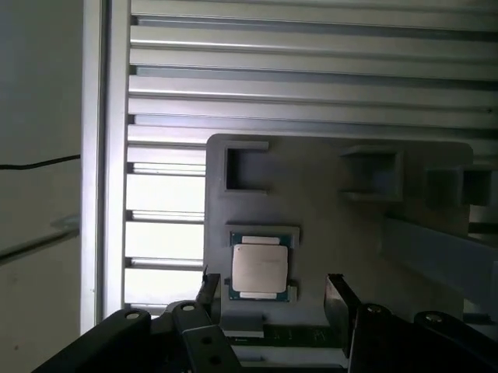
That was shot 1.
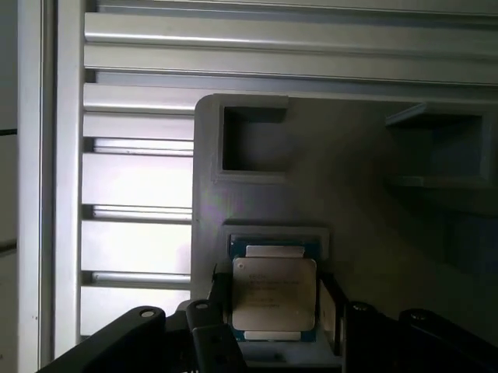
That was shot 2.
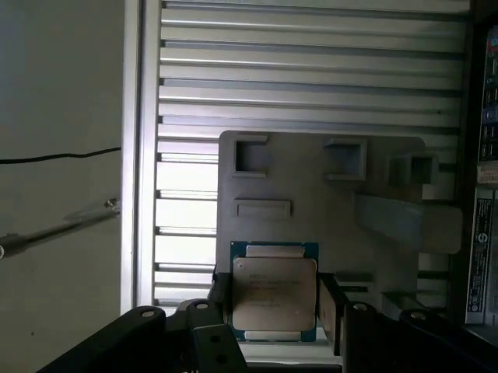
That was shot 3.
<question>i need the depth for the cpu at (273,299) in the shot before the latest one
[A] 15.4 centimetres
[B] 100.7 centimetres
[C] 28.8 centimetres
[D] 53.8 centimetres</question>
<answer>A</answer>
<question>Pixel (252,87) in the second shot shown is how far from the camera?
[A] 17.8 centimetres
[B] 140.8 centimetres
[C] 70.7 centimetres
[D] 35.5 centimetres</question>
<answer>A</answer>
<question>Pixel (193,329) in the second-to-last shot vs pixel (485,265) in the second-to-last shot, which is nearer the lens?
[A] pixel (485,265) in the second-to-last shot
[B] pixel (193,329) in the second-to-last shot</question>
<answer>B</answer>
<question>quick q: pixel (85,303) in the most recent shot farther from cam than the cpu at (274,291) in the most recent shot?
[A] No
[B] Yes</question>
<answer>B</answer>
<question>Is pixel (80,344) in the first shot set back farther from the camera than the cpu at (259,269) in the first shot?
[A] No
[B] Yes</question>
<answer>A</answer>
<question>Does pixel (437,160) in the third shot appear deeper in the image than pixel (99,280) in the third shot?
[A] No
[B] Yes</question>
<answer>A</answer>
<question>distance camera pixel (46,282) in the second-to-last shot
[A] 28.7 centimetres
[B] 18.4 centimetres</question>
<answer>B</answer>
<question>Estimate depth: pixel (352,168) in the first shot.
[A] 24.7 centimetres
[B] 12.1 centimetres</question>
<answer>A</answer>
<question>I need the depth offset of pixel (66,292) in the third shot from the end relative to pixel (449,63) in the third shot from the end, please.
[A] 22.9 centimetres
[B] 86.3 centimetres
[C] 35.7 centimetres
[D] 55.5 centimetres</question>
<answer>B</answer>
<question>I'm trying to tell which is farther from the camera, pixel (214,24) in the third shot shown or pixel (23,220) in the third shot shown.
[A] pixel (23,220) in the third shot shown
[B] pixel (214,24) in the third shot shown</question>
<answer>A</answer>
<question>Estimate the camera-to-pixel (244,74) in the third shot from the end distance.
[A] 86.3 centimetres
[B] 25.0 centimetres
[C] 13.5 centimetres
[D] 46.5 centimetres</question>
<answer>B</answer>
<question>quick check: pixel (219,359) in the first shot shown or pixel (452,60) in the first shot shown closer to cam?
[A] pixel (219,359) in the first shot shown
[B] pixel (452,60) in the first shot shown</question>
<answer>A</answer>
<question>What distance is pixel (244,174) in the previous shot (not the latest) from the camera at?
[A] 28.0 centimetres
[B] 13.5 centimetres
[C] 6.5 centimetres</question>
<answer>B</answer>
